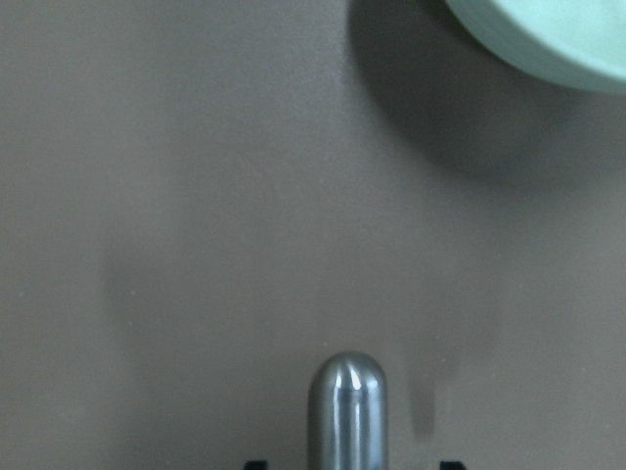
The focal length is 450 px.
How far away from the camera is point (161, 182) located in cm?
16.3

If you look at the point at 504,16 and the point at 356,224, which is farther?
the point at 356,224

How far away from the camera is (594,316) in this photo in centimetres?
16.9

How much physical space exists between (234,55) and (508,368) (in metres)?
0.153

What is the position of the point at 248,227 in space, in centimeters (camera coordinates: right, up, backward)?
(-2.4, 0.2, -16.5)

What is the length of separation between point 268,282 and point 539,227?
10.2 centimetres

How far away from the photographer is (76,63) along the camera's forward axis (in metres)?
0.161

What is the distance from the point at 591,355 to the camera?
17.0 cm

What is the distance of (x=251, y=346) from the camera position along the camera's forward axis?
0.545ft

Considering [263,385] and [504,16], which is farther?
[263,385]

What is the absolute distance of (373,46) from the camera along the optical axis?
0.164m

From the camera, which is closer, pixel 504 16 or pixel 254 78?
pixel 504 16

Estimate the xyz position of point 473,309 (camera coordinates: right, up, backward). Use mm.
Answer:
(59, -28, -168)

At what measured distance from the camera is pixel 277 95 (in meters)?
0.163

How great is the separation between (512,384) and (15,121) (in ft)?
0.673

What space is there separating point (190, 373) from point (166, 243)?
1.91 inches

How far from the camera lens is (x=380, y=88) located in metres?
0.164

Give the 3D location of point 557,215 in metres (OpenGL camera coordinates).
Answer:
(0.090, 0.007, -0.167)

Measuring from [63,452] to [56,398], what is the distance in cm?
2.1

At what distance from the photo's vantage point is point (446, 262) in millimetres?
167

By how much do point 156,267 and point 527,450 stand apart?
0.507 feet
